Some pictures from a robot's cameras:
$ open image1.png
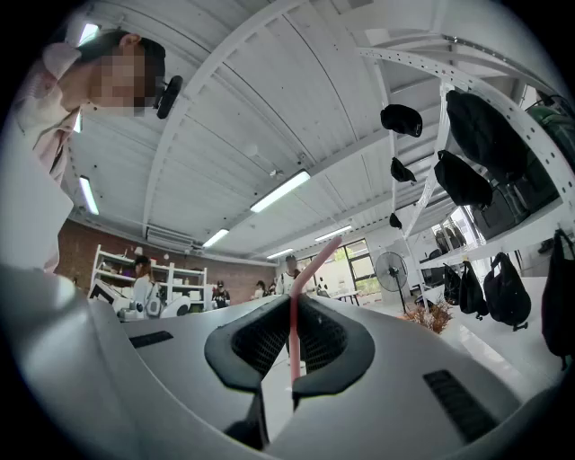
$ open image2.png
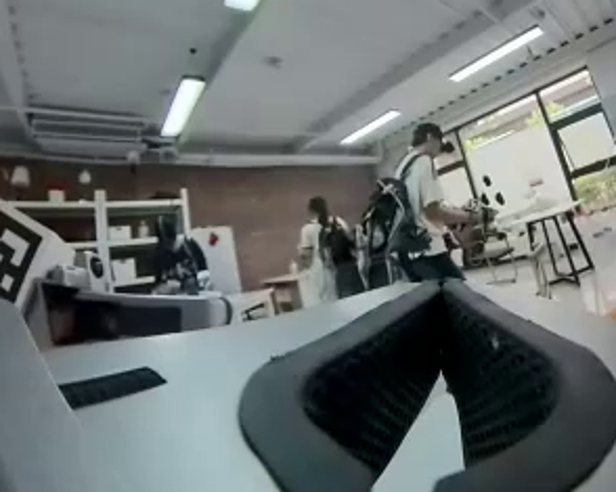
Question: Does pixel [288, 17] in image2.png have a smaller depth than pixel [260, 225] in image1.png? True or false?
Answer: true

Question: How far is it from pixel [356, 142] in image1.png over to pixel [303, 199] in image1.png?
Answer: 1.55 metres

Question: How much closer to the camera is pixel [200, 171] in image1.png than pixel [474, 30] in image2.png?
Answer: 0.49 metres

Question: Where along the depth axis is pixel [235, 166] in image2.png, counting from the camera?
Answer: 5.18 metres

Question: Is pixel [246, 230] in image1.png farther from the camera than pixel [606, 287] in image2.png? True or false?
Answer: true

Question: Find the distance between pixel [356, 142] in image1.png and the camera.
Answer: 1.76 metres

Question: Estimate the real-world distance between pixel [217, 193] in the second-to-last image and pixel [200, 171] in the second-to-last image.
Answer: 0.58 metres

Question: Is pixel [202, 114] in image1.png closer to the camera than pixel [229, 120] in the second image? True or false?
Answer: true

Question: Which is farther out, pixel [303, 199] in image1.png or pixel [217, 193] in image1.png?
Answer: pixel [303, 199] in image1.png

